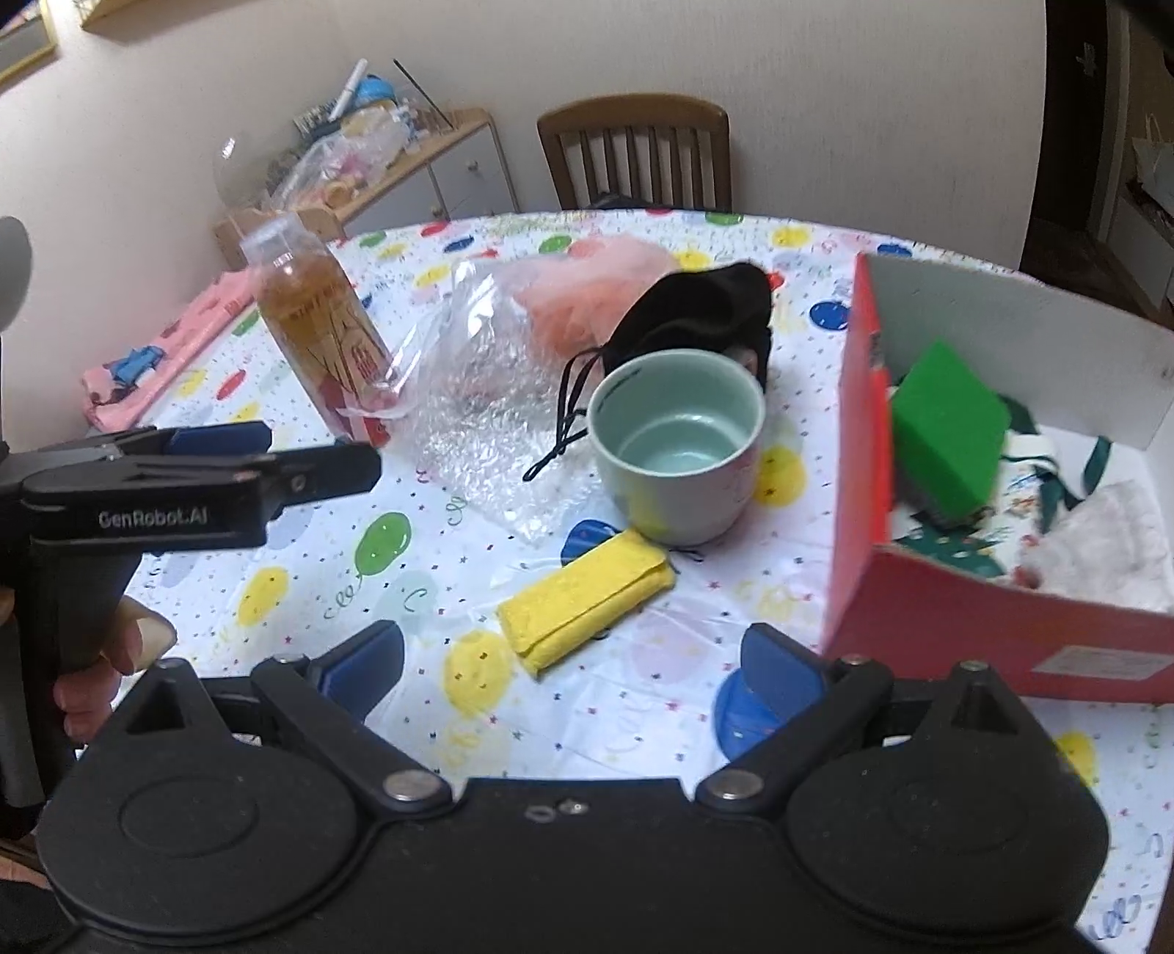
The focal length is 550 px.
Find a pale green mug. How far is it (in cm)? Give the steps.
Position in the image: (674, 422)
Edge pixels: (676, 349), (676, 545)
Apparent span = 545 - 349 = 196 px
Physical span: about 10.3 cm
Distance from the camera = focal length * physical span / apparent span = 550 * 10.3 / 196 = 28.9 cm
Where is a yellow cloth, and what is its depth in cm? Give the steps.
Position in the image: (552, 617)
Edge pixels: (510, 645), (657, 548)
Apparent span = sqrt((657 - 510)^2 + (645 - 548)^2) = 176 px
Physical span: about 8.9 cm
Distance from the camera = focal length * physical span / apparent span = 550 * 8.9 / 176 = 27.8 cm
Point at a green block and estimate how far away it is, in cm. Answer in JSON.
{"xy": [952, 422], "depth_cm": 22.4}
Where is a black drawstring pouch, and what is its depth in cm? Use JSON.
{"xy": [719, 310], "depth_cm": 25.7}
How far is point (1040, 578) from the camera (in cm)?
17.9
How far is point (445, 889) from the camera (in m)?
0.040
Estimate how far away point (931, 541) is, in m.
0.228
